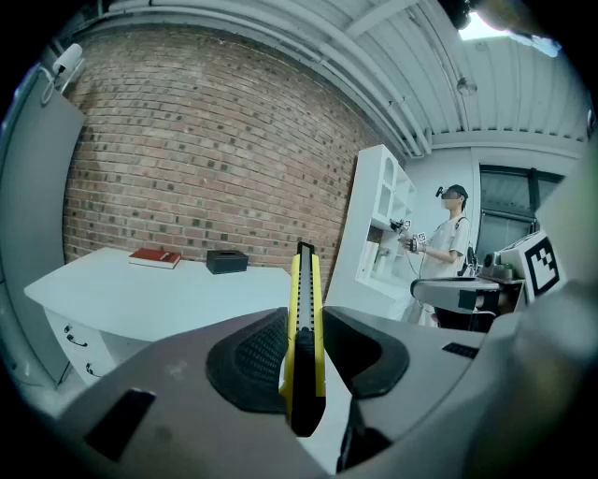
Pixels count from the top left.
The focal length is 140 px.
(1) Compute the norm of the vector from the surface at column 317, row 189 to the surface at column 336, row 249. [centimeters] Answer in a sentence.
Solution: The distance is about 57.1 cm.
(2) Point to the yellow utility knife, then give the depth in centimeters.
Solution: column 306, row 314, 10.2 cm
